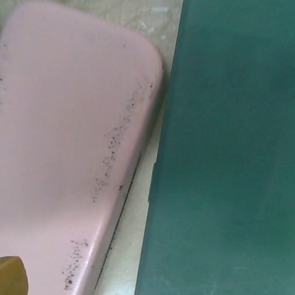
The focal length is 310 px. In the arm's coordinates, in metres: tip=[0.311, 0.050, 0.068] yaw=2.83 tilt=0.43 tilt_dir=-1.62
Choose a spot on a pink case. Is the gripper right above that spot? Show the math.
Pink case: pixel (55, 163)
Where the gripper would land: (192, 240)
Error right in the image ≈ -0.055 m
Error up in the image ≈ 0.032 m
Image right, in the arm's axes = (cos(yaw), sin(yaw)) = (cos(2.83), sin(2.83)) = (-0.952, 0.307)
Image up, in the arm's axes = (-sin(yaw), cos(yaw)) = (-0.307, -0.952)
Move = error right · image right + error up · image up = -0.055 · (-0.952, 0.307) + 0.032 · (-0.307, -0.952) = (0.043, -0.047) m
New position = tip + move = (0.311, 0.050) + (0.043, -0.047) = (0.354, 0.003) m
Distance to move = √(0.043² + (-0.047)²) = 0.064 m
Lined up (within 0.02 m)? 0.064 ≥ 0.02, so no
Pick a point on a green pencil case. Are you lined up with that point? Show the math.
Green pencil case: pixel (252, 154)
Where the gripper would land: (192, 240)
Error right in the image ≈ 0.022 m
Error up in the image ≈ 0.035 m
Image right, in the arm's axes = (cos(yaw), sin(yaw)) = (cos(2.83), sin(2.83)) = (-0.952, 0.307)
Image up, in the arm's axes = (-sin(yaw), cos(yaw)) = (-0.307, -0.952)
Move = error right · image right + error up · image up = 0.022 · (-0.952, 0.307) + 0.035 · (-0.307, -0.952) = (-0.032, -0.027) m
New position = tip + move = (0.311, 0.050) + (-0.032, -0.027) = (0.279, 0.023) m
Distance to move = √((-0.032)² + (-0.027)²) = 0.042 m
Lined up (within 0.02 m)? 0.042 ≥ 0.02, so no
